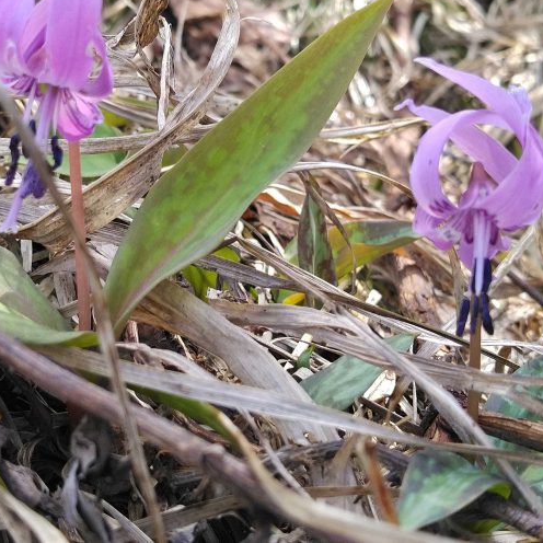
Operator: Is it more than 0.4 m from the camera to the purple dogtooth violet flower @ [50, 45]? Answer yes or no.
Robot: no
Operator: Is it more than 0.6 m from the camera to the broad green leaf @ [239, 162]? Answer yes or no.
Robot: no
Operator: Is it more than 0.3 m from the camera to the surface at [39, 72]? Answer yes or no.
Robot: no
